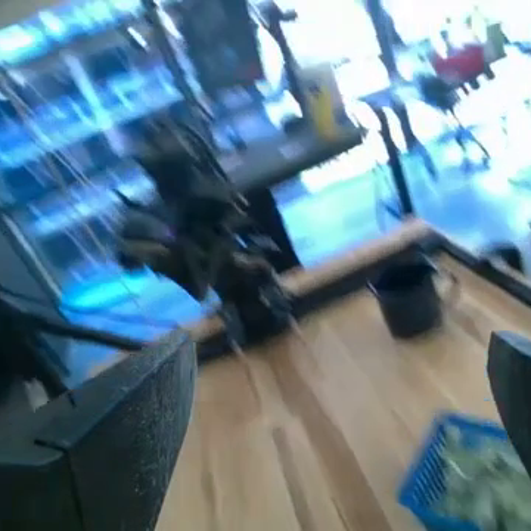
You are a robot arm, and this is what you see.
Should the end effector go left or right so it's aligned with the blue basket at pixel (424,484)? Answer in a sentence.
Measured against the claw, the blue basket at pixel (424,484) lies right.
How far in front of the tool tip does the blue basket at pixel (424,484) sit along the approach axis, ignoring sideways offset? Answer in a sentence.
Counting only the direction the gripper points, the blue basket at pixel (424,484) is ahead of the jaw tips by 26.5 centimeters.
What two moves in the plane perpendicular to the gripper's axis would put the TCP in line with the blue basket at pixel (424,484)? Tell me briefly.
Go 10.7 centimeters to the right and 30.6 centimeters down.
